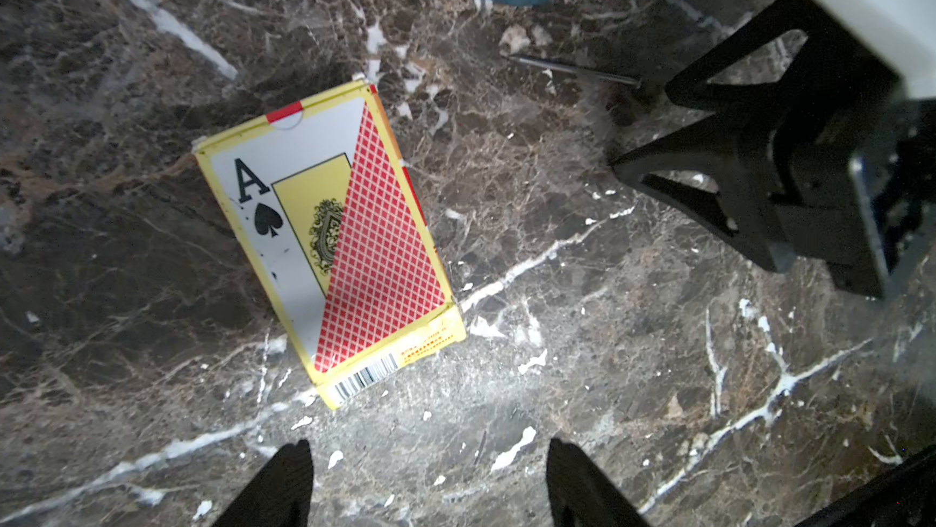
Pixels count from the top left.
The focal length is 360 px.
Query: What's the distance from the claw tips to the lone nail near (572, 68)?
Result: It's 17.8 cm.
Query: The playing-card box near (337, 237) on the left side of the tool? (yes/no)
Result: yes
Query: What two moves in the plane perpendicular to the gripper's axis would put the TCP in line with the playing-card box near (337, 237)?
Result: Move the gripper 3.6 cm left and 3.1 cm up.
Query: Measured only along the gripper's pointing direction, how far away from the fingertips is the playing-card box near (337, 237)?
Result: I'd say 6.3 cm.
